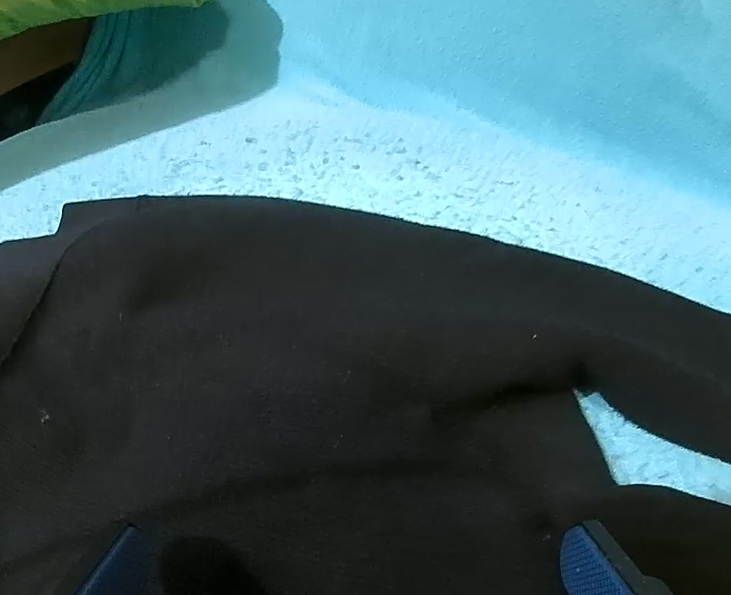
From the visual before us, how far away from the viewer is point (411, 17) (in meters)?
0.473

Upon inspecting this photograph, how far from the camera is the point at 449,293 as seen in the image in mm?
192

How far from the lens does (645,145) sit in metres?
0.463

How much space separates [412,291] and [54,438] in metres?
0.140

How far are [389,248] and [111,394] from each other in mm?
129

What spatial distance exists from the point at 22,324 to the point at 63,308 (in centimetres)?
1.9

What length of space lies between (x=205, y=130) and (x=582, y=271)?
34.1cm

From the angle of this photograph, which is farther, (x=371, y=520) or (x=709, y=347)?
(x=709, y=347)

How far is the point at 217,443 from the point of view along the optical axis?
0.429ft

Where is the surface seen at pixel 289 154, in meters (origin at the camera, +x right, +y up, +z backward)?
(-0.057, 0.112, -0.366)

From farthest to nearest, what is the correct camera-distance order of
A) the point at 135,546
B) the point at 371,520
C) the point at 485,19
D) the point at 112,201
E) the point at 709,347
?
the point at 485,19
the point at 112,201
the point at 709,347
the point at 371,520
the point at 135,546

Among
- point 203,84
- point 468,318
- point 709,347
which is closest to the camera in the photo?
point 468,318

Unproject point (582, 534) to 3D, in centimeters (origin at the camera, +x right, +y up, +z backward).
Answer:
(5.1, -5.3, -9.7)

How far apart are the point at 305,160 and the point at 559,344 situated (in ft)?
0.833

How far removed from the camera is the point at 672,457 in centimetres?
16.5

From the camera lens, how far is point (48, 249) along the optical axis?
18.3 cm

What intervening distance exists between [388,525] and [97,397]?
102 millimetres

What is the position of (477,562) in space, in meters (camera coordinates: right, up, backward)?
(0.030, -0.068, -0.111)

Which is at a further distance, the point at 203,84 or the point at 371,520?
the point at 203,84

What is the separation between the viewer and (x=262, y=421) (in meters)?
0.135

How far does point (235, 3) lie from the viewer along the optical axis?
505mm

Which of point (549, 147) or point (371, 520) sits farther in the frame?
point (549, 147)

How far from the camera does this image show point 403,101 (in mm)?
505
